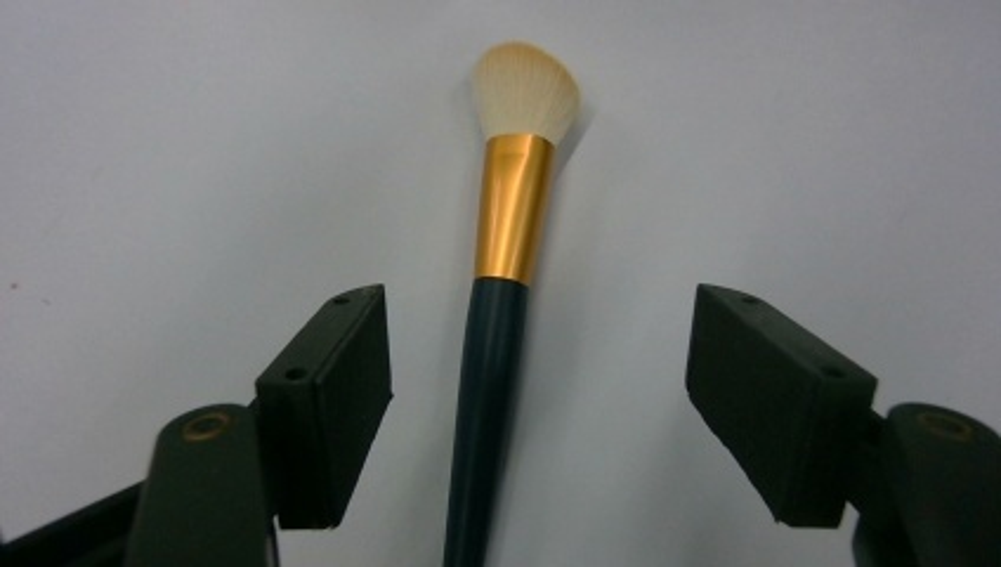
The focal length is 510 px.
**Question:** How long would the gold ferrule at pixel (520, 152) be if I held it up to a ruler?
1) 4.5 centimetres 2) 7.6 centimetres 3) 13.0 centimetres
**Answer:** 1)

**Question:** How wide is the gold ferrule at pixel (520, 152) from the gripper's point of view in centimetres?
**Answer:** 2.0 centimetres.

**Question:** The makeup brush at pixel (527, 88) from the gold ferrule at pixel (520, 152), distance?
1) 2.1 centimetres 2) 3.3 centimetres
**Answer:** 1)

